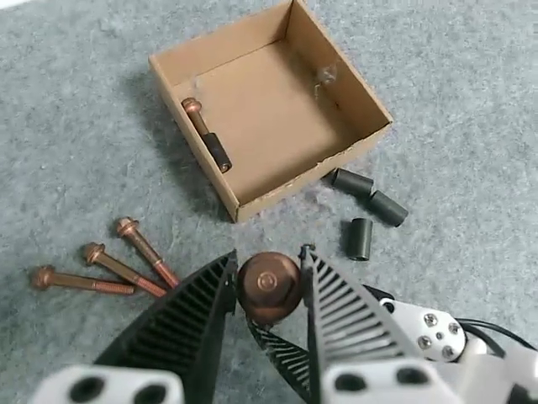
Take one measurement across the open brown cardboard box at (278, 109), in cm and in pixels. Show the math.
Physical span ≈ 15.9 cm
Opposite edges: (230, 24), (317, 179)
Apparent span = √((317 − 230)² + (179 − 24)²) = 178 px
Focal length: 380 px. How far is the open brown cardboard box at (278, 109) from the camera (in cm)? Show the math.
Distance = focal length × physical span ÷ apparent span = 380 × 15.9 ÷ 178 = 33.9 cm
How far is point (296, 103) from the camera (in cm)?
37.4
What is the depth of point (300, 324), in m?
0.307
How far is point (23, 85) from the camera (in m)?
0.358
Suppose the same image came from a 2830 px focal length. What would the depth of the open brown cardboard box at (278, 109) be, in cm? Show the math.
Distance = focal length × physical span ÷ apparent span = 2830 × 15.9 ÷ 178 = 252.8 cm
